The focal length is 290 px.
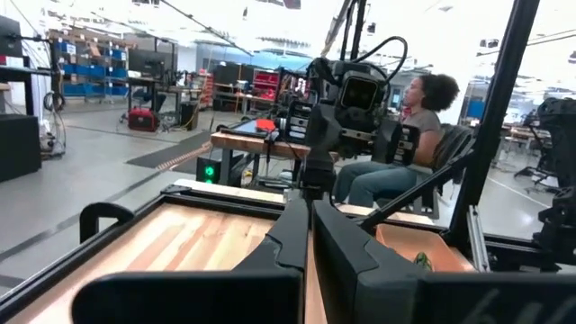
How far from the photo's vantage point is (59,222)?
2.052m

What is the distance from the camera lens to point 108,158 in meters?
3.549

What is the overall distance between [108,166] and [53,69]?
151.7 centimetres

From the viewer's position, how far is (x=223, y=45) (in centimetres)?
524.2

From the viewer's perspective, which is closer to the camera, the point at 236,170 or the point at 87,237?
the point at 87,237

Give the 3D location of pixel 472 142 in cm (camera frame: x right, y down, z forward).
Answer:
(41.0, -4.8, 64.9)

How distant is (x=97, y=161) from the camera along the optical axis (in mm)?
3393

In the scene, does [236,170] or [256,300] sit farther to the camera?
[236,170]

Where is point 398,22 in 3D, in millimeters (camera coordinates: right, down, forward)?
(1788, -2333, 4778)

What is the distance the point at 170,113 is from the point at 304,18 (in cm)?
298.7

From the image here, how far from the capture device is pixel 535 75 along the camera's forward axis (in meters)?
4.415

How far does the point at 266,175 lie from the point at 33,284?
2510 mm

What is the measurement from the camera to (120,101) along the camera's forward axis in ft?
19.410

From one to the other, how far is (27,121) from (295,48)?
3.898 meters

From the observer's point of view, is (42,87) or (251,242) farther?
(42,87)

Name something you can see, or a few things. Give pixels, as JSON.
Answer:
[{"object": "person", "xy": [427, 121]}]

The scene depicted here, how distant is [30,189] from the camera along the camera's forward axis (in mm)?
2484

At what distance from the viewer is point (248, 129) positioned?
2.015m
